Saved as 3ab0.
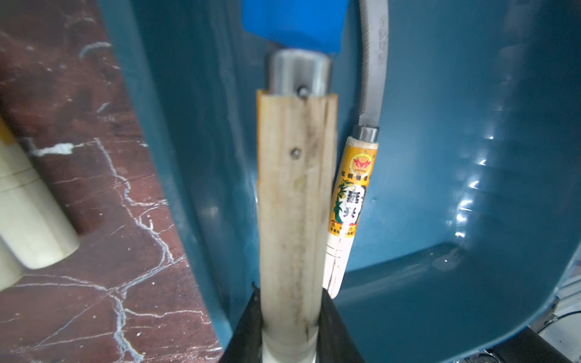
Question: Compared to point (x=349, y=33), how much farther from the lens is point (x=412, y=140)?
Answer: 3.8 centimeters.

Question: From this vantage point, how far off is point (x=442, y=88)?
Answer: 15.4 centimeters.

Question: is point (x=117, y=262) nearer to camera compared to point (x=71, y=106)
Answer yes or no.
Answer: No.

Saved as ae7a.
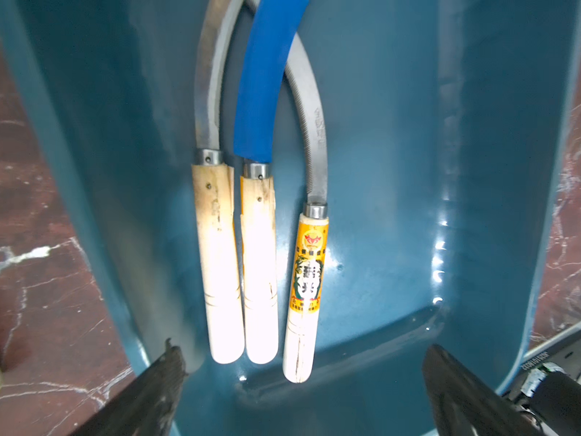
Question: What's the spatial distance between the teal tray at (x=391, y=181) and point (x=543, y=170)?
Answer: 9.3 centimeters.

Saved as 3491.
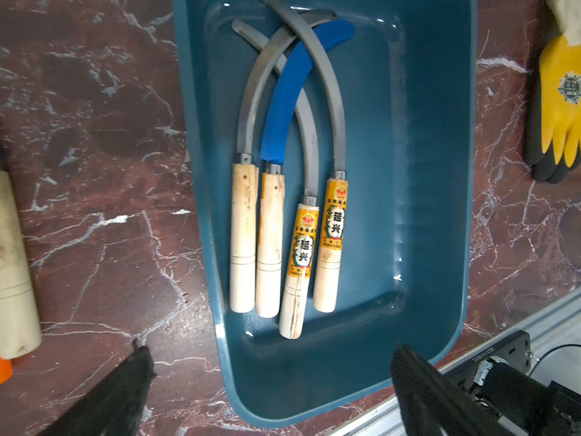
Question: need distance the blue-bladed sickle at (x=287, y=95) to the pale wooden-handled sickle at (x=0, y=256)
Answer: 25.0 centimeters.

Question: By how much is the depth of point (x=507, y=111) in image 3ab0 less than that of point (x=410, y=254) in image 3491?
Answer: 14.9 centimeters.

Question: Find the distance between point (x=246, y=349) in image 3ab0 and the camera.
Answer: 6.2 centimeters.

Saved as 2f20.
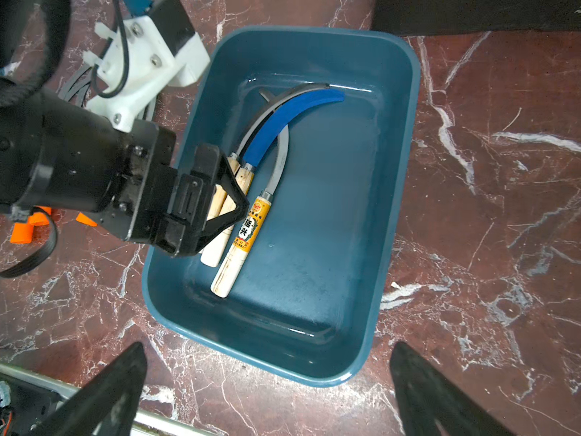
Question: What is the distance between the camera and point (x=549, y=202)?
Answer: 30.6 centimeters.

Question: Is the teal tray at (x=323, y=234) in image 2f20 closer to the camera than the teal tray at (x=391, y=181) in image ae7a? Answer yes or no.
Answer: No.

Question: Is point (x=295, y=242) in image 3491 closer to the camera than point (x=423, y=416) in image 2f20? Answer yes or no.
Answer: No.

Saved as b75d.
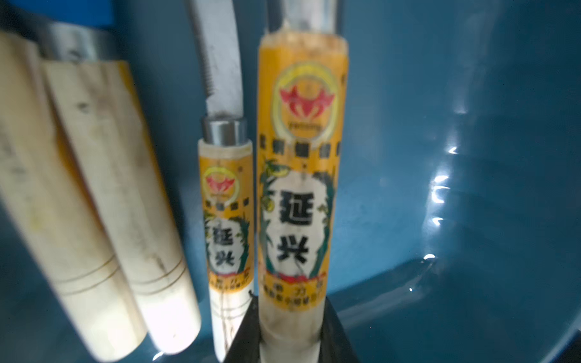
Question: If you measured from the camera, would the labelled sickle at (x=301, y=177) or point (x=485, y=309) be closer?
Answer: The labelled sickle at (x=301, y=177).

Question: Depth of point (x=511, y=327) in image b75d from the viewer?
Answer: 12.5 centimeters.

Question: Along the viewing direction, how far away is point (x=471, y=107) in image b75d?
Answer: 11.8 centimeters.

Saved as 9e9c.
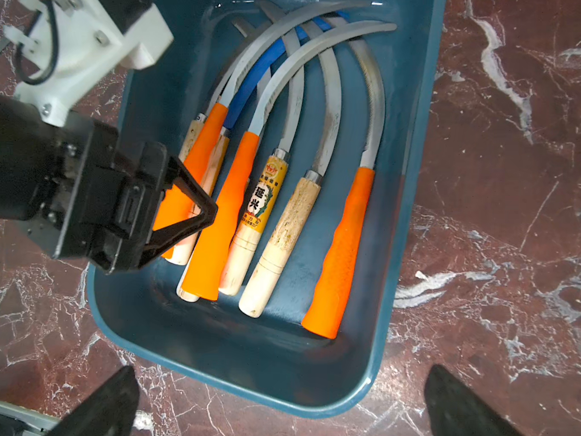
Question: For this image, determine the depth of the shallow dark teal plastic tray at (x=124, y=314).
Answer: 25.7 centimeters.

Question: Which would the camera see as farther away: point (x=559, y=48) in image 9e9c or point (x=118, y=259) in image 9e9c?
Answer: Point (x=559, y=48) in image 9e9c.

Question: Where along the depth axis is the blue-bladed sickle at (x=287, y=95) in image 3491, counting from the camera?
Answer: 22.6 centimeters.

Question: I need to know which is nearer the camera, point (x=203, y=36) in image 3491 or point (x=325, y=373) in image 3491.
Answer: Point (x=203, y=36) in image 3491.

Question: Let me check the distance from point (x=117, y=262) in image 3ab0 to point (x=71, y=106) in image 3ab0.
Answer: 10.1 centimeters.

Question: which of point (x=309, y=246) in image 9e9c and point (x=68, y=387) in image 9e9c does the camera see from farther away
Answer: Point (x=68, y=387) in image 9e9c.

